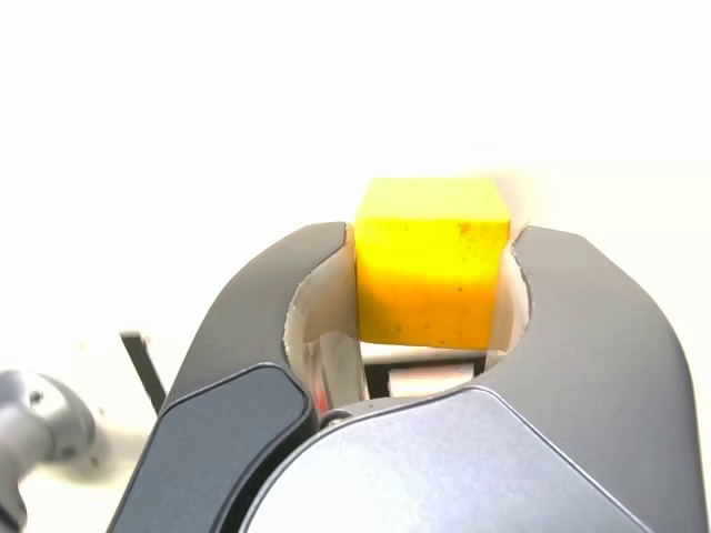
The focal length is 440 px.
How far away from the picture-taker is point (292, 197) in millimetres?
278

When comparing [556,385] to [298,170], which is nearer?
[556,385]

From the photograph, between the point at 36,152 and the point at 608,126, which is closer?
the point at 608,126

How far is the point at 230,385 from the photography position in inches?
2.82

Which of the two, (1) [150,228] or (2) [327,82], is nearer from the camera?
(2) [327,82]

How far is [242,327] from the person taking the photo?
83 mm

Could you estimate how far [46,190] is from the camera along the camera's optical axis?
0.304m

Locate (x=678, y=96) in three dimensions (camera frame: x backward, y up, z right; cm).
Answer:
(-22.5, 9.0, 17.1)

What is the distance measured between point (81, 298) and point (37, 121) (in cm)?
13.2

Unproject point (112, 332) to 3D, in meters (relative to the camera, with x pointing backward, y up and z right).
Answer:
(-0.345, -0.052, -0.192)

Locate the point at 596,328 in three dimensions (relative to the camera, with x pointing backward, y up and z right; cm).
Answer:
(-7.1, -1.0, 4.0)

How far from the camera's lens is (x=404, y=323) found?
4.51 inches

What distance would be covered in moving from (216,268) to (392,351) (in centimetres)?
13.9

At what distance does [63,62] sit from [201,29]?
9.5 centimetres

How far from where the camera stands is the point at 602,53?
223mm

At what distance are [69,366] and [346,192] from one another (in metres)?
0.288

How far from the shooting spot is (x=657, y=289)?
0.266m

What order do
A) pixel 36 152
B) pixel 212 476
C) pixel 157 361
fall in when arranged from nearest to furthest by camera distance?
pixel 212 476 → pixel 36 152 → pixel 157 361

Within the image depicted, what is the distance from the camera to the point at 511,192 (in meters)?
0.256

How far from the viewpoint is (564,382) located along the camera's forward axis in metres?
0.063

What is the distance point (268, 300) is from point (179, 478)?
3.7 centimetres

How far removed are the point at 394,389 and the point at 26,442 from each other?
30.4 centimetres

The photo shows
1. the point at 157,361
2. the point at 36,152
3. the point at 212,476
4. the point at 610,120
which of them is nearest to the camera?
the point at 212,476
